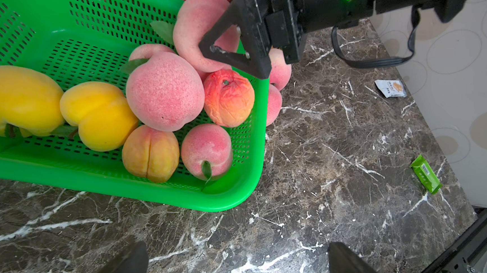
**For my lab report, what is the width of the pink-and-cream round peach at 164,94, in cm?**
7.8 centimetres or so.

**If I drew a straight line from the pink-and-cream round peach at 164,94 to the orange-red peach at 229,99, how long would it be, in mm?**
It's about 81 millimetres.

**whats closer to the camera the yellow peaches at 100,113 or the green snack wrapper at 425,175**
That's the yellow peaches.

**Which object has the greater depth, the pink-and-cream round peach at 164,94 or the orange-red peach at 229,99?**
The orange-red peach.

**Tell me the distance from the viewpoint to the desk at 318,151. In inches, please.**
The desk at 318,151 sits about 15.7 inches away.

